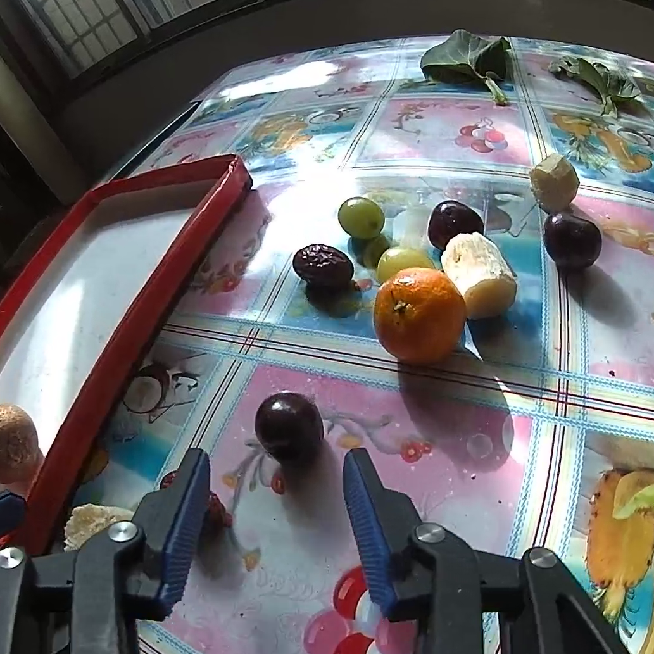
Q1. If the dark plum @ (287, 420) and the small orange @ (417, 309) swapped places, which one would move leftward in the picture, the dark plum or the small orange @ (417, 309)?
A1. the small orange

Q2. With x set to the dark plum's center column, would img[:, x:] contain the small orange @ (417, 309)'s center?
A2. yes

